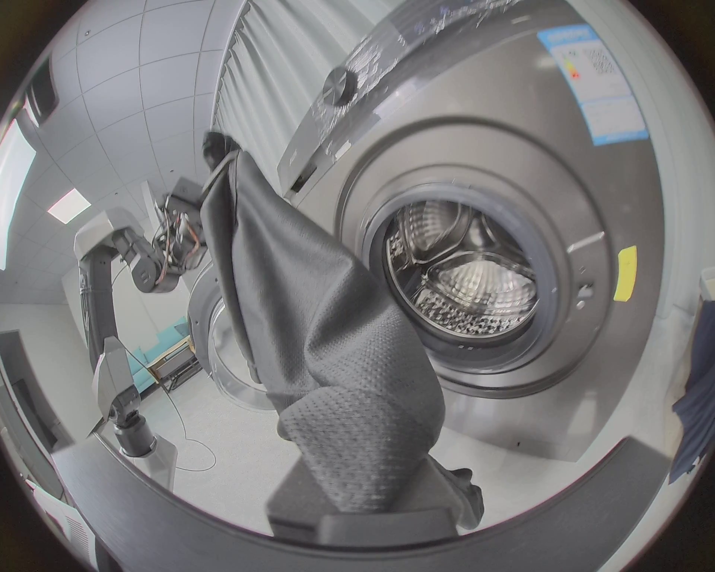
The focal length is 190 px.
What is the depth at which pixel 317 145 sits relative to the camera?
0.278 m

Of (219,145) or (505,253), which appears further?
(505,253)

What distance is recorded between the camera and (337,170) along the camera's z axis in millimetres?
287

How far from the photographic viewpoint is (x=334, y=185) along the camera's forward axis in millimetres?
312

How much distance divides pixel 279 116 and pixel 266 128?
0.233 metres

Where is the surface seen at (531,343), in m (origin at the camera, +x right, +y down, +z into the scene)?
(0.229, 0.077, 0.197)

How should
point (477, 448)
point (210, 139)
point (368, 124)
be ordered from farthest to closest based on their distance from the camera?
point (477, 448)
point (368, 124)
point (210, 139)

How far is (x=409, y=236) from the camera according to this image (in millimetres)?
613

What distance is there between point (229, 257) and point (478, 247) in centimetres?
53.8

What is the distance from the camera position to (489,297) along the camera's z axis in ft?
1.587

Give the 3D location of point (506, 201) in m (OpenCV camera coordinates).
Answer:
(0.151, -0.086, 0.158)

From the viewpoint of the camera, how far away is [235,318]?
0.165 meters

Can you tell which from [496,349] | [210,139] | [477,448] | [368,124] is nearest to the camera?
[210,139]

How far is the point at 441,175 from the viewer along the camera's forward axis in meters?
0.194

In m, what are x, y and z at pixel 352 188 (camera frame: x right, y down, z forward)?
(-0.009, -0.160, 0.301)

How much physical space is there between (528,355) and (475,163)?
257mm

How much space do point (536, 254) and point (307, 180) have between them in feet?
1.292

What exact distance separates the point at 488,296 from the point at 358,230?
0.413m

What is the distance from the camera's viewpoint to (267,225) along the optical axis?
0.505ft

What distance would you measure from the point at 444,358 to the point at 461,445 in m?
0.303

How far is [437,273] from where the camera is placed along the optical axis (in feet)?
1.982

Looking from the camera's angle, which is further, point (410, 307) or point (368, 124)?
point (410, 307)
